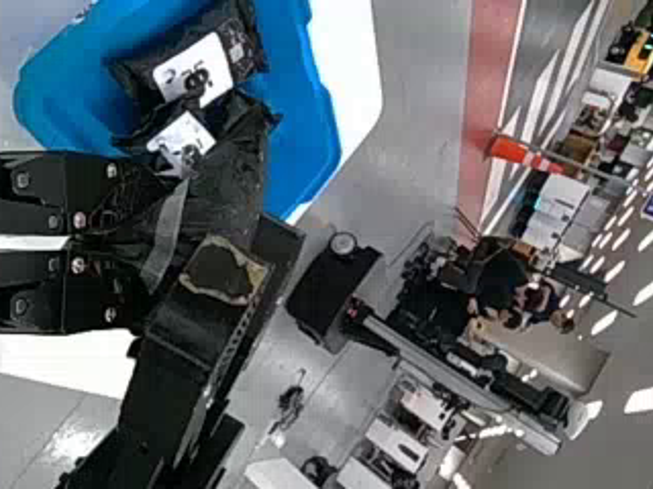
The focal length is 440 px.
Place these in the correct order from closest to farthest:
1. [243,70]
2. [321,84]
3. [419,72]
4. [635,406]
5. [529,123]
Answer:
[243,70] < [321,84] < [419,72] < [635,406] < [529,123]

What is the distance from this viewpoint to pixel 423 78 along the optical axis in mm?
2656

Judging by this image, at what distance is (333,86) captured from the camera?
0.600m

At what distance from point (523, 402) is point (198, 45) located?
2198 millimetres

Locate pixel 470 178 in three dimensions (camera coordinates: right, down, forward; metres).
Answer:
(1.457, -0.677, 4.560)

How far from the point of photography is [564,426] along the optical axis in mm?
2064

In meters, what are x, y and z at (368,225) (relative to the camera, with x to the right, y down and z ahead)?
(0.280, -0.132, 3.024)

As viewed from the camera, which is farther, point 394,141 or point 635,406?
point 635,406

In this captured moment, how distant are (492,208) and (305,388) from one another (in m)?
3.925

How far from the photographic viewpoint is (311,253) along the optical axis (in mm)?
2536

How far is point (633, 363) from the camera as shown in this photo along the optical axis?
17.170 feet

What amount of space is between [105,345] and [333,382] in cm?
369.7

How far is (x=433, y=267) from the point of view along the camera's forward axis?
14.914 ft

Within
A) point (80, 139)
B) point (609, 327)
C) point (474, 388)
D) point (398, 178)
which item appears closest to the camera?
point (80, 139)

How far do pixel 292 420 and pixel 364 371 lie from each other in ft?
4.043

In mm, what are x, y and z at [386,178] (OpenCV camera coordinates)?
(390, -435, 2915)

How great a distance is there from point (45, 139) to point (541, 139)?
24.415 feet

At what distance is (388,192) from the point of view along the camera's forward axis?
119.82 inches

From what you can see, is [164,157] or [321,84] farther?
[321,84]

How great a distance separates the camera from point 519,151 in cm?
438.5

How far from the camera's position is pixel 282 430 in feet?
11.711

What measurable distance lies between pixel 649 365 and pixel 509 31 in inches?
152.26

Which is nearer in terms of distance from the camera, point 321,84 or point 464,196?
point 321,84
